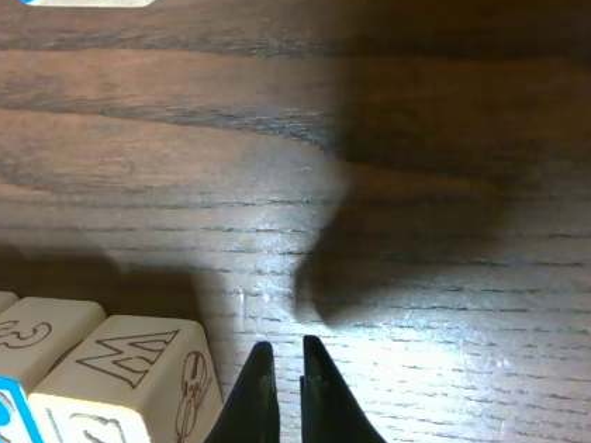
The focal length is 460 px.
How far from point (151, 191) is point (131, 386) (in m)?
0.043

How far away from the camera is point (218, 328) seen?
0.379 ft

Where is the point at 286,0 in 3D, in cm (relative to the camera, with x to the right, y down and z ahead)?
(-0.2, -3.9, 8.0)

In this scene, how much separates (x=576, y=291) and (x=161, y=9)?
0.096 meters

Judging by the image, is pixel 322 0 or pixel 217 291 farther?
pixel 217 291

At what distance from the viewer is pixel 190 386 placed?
108 mm

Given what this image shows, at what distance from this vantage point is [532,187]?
3.24 inches

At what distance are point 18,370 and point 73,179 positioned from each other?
0.149 feet

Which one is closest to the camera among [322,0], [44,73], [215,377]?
[322,0]

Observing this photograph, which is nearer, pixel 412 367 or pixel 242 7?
pixel 242 7

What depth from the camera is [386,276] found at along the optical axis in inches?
3.82

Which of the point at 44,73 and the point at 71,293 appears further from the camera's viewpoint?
the point at 71,293

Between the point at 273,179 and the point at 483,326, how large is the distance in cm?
5.3

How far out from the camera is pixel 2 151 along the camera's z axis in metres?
0.111

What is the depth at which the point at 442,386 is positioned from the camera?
0.105 metres

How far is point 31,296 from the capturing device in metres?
0.130

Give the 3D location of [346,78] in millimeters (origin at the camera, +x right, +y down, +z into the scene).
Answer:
(9, -26, 83)

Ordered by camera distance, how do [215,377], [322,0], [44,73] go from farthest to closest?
[215,377], [44,73], [322,0]

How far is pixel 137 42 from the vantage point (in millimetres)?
91

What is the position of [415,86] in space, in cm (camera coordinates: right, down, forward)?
(2.1, -2.4, 8.1)

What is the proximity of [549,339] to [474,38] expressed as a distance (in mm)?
60

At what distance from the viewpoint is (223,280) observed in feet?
0.358

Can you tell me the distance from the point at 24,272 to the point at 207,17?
0.091m
